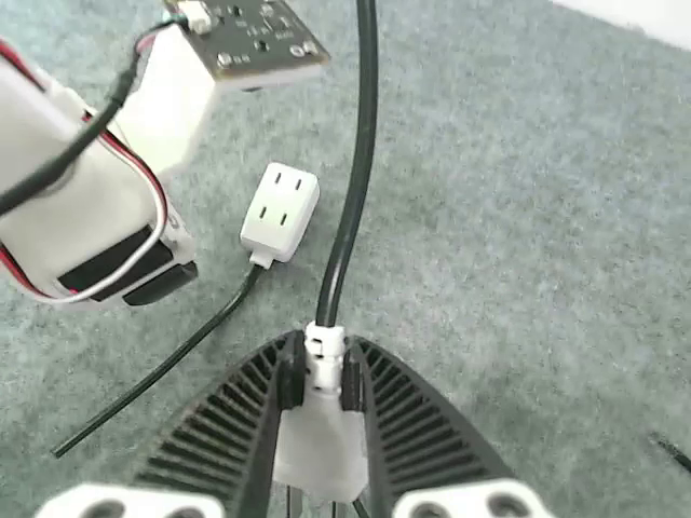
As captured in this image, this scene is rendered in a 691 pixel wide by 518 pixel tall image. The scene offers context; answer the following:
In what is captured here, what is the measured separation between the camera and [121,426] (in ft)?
0.745

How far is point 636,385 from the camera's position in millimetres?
239

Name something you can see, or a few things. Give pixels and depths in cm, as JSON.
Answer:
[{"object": "white plug", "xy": [319, 414], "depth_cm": 13.0}, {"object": "outlet block", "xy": [282, 210], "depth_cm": 27.3}]

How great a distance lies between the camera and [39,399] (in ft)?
0.755

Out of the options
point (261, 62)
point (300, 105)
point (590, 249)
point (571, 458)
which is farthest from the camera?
point (300, 105)

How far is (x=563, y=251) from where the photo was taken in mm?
275

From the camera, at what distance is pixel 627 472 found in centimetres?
22.1

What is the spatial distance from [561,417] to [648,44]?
294 millimetres

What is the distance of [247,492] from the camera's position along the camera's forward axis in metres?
0.080

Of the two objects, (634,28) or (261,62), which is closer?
(261,62)

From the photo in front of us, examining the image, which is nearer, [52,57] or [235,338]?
[235,338]

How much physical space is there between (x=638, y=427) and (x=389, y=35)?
0.297m

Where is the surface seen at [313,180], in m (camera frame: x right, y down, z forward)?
(-0.016, -0.042, 0.281)

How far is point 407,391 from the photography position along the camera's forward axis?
104 millimetres

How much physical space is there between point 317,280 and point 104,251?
0.440 ft

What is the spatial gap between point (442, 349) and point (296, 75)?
157 millimetres

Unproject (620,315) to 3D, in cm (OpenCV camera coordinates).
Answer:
(14.6, 3.2, 25.7)

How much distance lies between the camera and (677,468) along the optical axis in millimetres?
222
